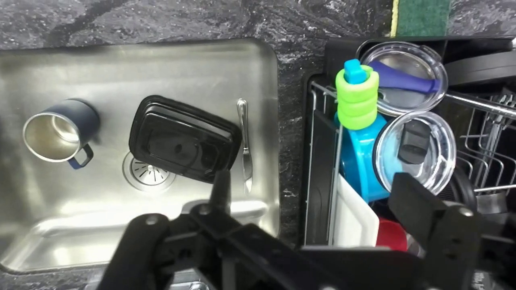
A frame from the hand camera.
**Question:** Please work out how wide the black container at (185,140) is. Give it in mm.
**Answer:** 147 mm

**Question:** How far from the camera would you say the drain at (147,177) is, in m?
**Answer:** 0.674 m

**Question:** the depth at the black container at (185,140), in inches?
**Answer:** 23.4 in

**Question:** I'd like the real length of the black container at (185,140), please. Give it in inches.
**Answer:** 8.7 in

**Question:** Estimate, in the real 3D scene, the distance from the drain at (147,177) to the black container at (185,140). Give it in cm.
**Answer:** 15.7 cm

